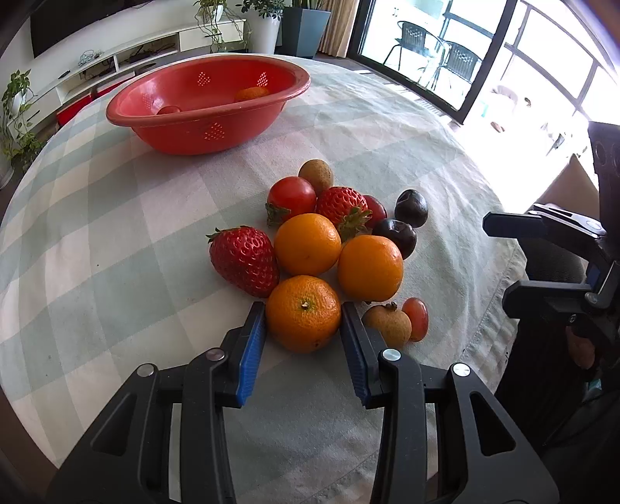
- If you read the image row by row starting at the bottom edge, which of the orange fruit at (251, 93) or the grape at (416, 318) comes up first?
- the grape
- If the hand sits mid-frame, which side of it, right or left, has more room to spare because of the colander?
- right
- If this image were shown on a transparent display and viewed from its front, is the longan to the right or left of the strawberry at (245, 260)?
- right
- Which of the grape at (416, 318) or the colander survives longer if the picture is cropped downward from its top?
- the grape
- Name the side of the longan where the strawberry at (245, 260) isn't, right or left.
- right
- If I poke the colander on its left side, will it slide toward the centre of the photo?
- yes
